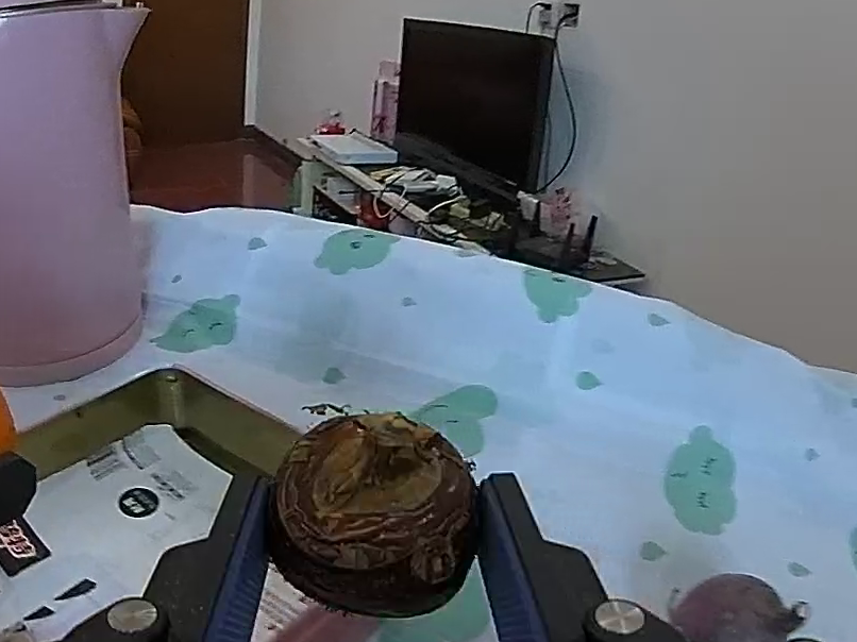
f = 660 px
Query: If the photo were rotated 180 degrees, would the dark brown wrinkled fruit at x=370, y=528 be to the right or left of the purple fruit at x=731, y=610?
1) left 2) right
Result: 2)
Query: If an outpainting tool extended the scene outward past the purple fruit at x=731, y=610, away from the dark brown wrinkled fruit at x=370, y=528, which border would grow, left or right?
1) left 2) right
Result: 2)
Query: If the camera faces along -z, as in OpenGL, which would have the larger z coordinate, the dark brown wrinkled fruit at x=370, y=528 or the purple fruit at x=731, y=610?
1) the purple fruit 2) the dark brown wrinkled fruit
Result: 2)
